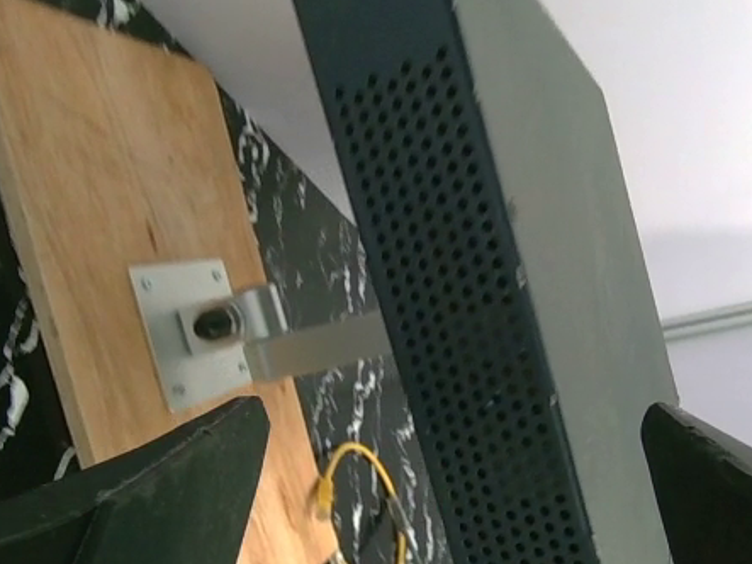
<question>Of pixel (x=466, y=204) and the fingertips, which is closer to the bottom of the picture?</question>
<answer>The fingertips</answer>
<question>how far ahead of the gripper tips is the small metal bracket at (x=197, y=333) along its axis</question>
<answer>7.8 in</answer>
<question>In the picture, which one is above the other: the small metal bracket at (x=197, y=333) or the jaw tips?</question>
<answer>The small metal bracket at (x=197, y=333)</answer>
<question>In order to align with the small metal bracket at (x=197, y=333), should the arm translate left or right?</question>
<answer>Left</answer>
